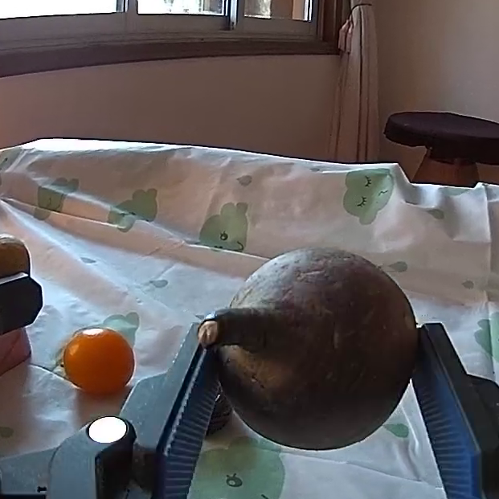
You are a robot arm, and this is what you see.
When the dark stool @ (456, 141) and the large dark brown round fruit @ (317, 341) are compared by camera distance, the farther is the dark stool.
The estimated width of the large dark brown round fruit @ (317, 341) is 4.5 centimetres.
